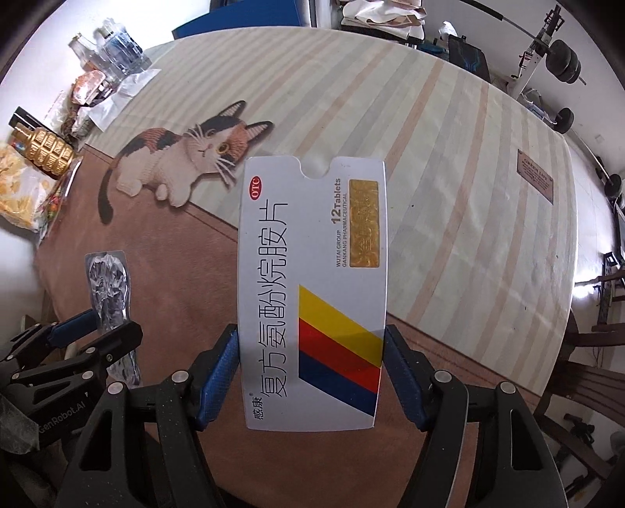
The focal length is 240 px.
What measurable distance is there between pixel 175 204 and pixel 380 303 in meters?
0.273

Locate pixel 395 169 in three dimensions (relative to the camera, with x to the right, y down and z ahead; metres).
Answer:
(0.095, -0.109, 0.246)

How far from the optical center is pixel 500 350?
0.202 m

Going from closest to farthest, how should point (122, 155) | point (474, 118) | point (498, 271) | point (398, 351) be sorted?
point (398, 351), point (498, 271), point (474, 118), point (122, 155)

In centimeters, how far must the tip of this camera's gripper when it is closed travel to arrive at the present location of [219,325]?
14.0

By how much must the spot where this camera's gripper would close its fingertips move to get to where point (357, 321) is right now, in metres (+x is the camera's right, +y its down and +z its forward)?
(0.020, -0.012, -0.021)

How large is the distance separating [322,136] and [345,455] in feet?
1.175

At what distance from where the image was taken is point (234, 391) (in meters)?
0.219

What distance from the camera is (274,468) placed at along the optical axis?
0.200 meters

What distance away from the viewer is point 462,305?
21.4 cm

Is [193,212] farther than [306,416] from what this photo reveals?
Yes

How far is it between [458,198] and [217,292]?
0.283 metres

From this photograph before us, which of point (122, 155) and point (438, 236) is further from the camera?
point (122, 155)

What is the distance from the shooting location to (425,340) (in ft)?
0.696

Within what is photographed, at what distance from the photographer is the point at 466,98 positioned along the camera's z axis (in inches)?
10.59

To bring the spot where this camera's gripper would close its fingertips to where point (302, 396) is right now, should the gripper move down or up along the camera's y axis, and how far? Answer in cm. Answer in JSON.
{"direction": "down", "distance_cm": 2.6}

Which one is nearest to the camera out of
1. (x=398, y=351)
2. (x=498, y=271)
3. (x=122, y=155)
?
(x=398, y=351)

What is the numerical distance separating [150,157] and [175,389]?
381 mm

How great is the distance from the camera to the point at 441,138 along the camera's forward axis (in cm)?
25.2

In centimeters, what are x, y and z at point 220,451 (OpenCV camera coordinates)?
(-10.3, 21.1, 20.9)

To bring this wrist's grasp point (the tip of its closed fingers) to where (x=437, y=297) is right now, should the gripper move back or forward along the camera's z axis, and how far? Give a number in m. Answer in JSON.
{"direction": "forward", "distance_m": 0.087}

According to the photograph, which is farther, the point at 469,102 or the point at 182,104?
the point at 182,104

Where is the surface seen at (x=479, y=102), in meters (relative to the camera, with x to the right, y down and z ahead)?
(0.285, -0.276, 0.266)

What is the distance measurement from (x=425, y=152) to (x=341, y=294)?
240 mm

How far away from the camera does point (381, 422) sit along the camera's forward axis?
0.663 ft

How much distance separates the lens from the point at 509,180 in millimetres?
236

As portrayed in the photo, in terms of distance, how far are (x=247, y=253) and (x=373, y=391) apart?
0.300 feet
